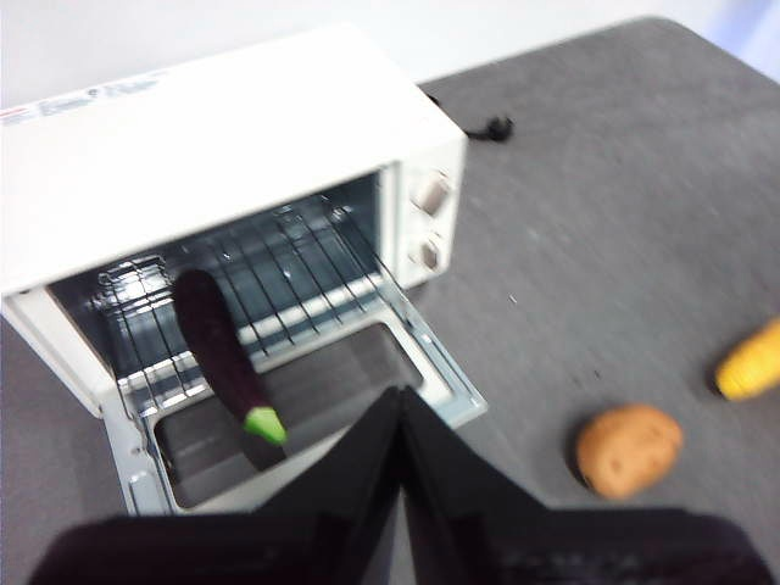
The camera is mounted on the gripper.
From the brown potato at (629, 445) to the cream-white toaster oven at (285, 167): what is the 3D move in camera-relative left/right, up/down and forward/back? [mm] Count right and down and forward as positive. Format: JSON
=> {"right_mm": -275, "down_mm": -221, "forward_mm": -22}
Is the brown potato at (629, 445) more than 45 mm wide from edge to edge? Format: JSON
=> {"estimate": true}
